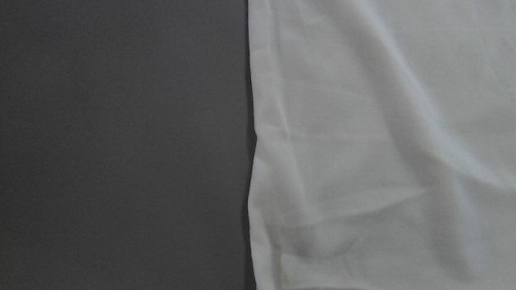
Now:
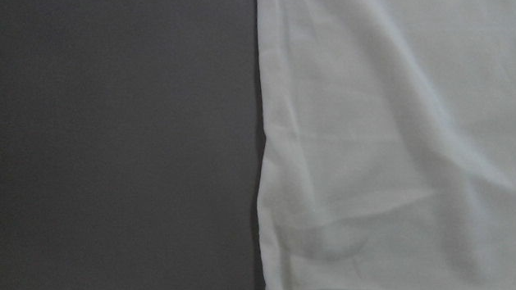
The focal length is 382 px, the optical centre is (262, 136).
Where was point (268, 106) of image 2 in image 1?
[259, 106]
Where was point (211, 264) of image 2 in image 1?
[202, 262]
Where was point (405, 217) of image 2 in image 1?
[395, 216]
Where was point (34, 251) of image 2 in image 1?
[27, 249]
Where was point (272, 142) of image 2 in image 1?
[263, 141]
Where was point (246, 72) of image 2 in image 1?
[237, 72]
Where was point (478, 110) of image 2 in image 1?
[467, 109]
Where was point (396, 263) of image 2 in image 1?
[386, 261]
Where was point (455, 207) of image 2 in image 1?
[444, 206]
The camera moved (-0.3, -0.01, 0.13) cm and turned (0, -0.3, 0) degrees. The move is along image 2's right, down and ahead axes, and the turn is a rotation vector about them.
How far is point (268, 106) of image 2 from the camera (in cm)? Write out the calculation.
Match in image 1: (259, 106)
Lens distortion: small
Without the rotation = (259, 106) rotated by (0, 0.3, 0) degrees = (261, 106)
Shift in x = 261 - 268 = -7 px, too small to triangulate
Depth ~ 15.8 cm
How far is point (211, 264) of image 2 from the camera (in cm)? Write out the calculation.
Match in image 1: (202, 262)
Lens distortion: small
Without the rotation = (202, 262) rotated by (0, 0.3, 0) degrees = (204, 262)
Shift in x = 204 - 211 = -7 px, too small to triangulate
Depth ~ 15.8 cm
